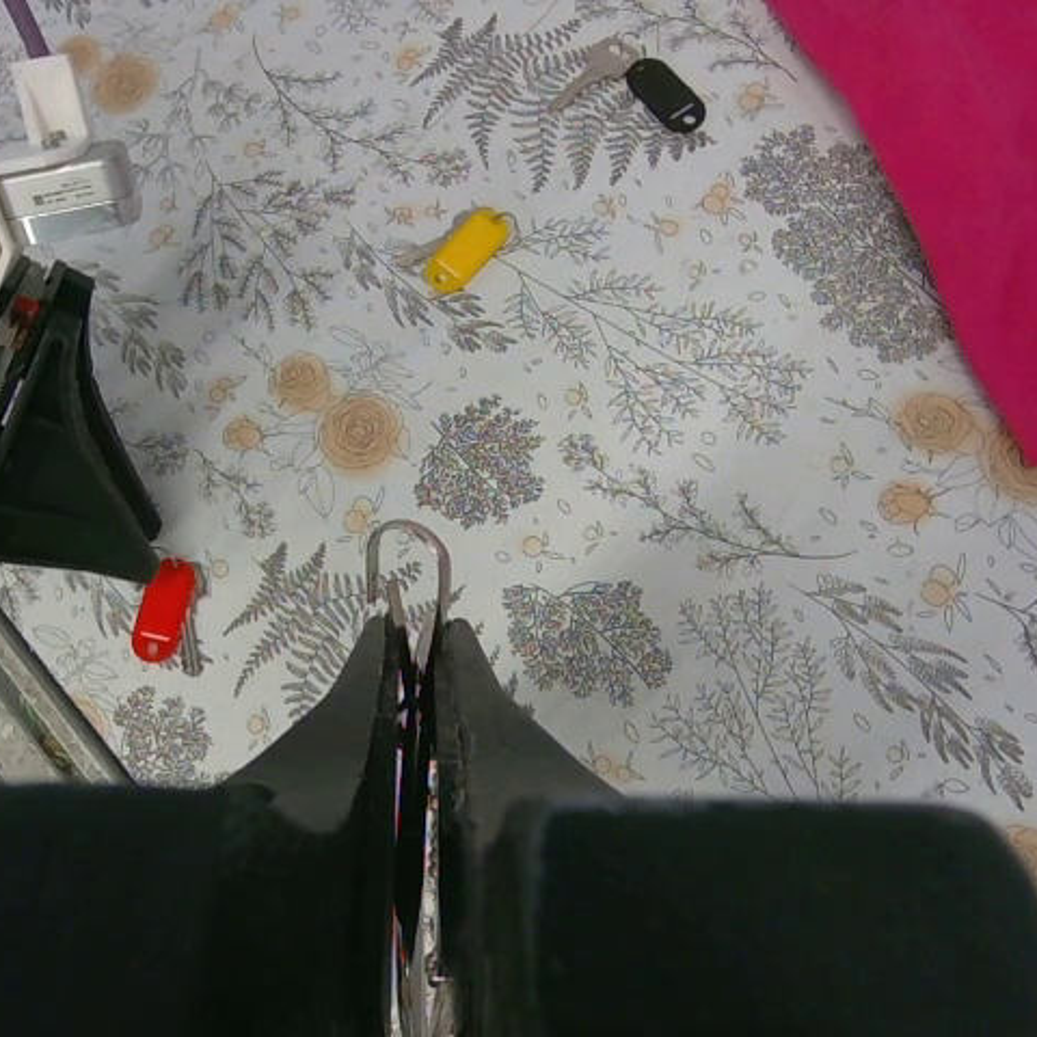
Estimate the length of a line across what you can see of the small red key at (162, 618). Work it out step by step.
True size ≈ 4.8 cm
Edges: (148, 662), (182, 559)
Apparent size = √((182 - 148)² + (662 - 559)²) = 108 px
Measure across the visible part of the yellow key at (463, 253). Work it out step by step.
True size ≈ 4.9 cm
Edges: (432, 287), (502, 213)
Apparent size = √((502 - 432)² + (287 - 213)²) = 102 px
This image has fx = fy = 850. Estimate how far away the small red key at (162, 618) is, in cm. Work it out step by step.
Depth = focal length · true size / apparent size = 850 · 4.8 / 108 = 37.8 cm
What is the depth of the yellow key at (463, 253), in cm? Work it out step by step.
Depth = focal length · true size / apparent size = 850 · 4.9 / 102 = 40.8 cm
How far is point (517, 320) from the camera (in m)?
0.399
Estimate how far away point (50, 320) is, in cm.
29.4
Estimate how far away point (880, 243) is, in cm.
38.1
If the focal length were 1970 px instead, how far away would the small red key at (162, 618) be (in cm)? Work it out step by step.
Depth = focal length · true size / apparent size = 1970 · 4.8 / 108 = 87.6 cm
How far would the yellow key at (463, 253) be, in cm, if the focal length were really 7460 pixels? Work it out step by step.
Depth = focal length · true size / apparent size = 7460 · 4.9 / 102 = 358.4 cm
